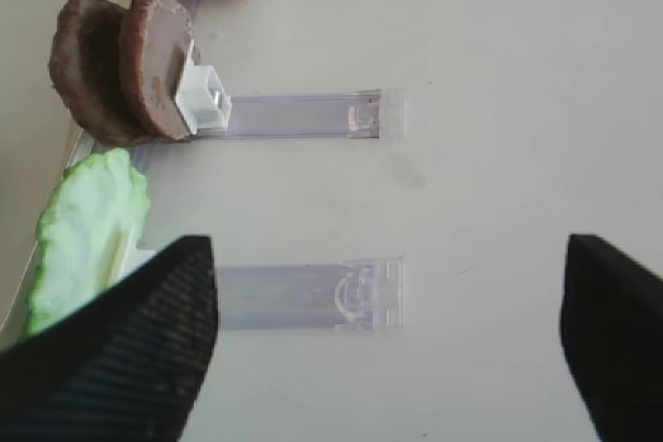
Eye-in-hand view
Prompt: If the gripper moves 100 mm in the direction it points, is it still short of the dark brown round patty @ (x=156, y=27), or not?
[A] No [B] Yes
Response: B

Prompt: What's the planar correction from the current tool axis to the dark brown round patty @ (x=156, y=27)?
[A] 130 mm left, 2 mm up [B] 130 mm right, 2 mm up
Response: A

